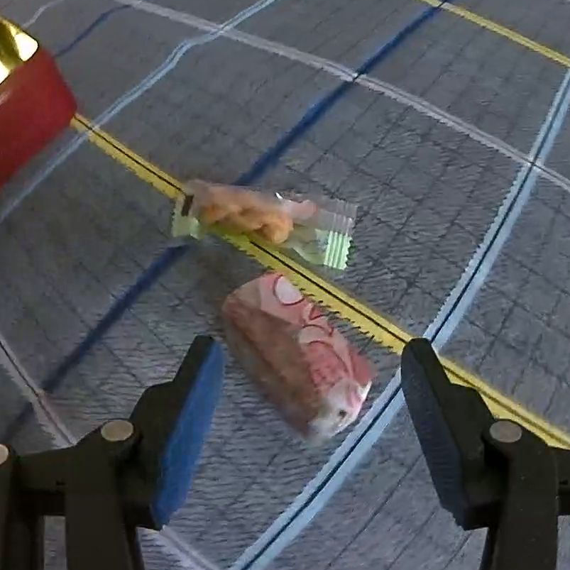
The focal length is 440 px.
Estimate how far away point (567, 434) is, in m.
0.127
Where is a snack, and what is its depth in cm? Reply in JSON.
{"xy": [304, 365], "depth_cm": 12.0}
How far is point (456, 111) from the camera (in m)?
0.210
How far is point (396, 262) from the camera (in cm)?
16.9
